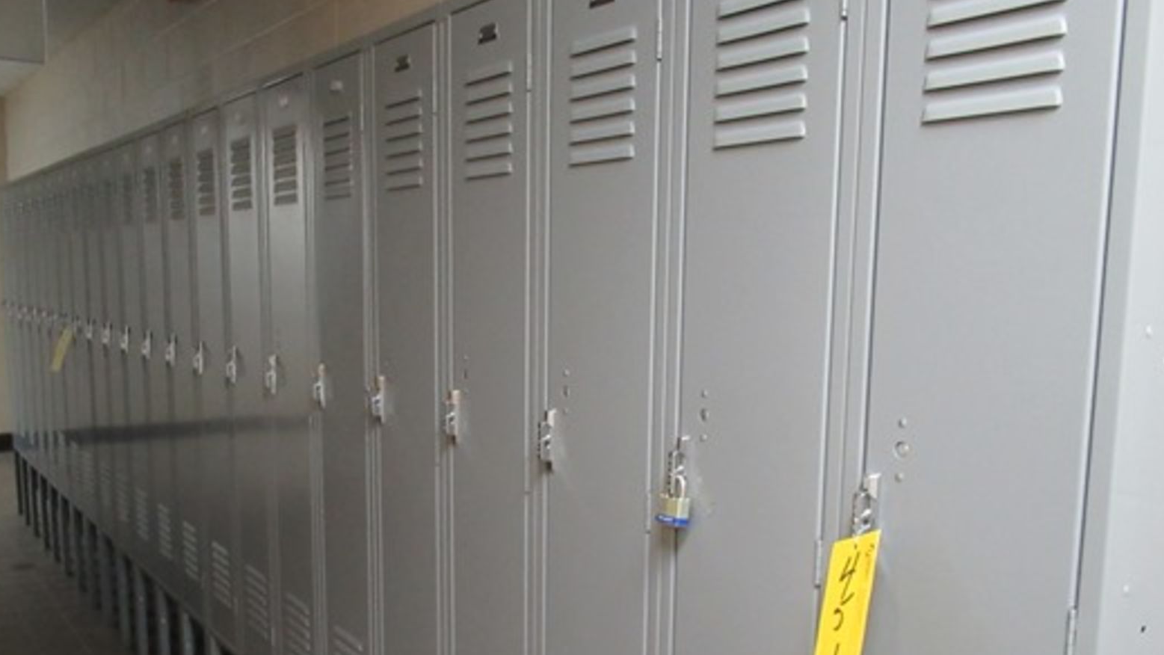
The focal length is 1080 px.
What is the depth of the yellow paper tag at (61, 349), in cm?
561.3
